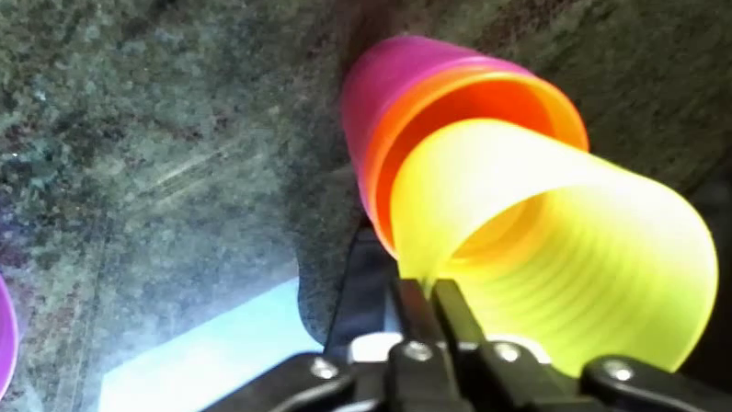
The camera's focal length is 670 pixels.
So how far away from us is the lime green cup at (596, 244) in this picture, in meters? Close to 0.211 meters.
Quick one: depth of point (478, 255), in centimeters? Approximately 25.3 centimeters.
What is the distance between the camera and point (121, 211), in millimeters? The camera is 315 millimeters from point (121, 211).
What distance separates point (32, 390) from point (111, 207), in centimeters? I get 12.2 centimeters.
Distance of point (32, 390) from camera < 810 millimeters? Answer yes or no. Yes.
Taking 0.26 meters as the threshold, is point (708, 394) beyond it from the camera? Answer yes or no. No.
